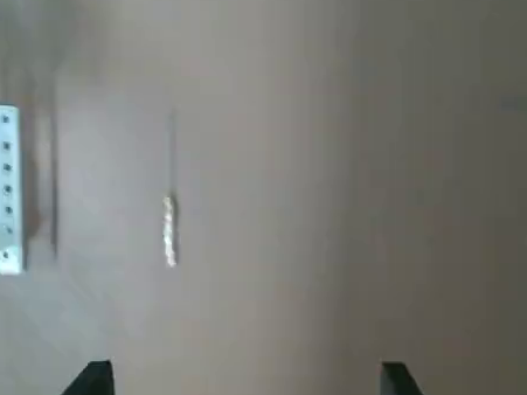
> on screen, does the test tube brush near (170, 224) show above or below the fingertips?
Above
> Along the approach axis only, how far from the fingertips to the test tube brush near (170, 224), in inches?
Approximately 16.7in
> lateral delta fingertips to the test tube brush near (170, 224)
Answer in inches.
Left: 5.1in
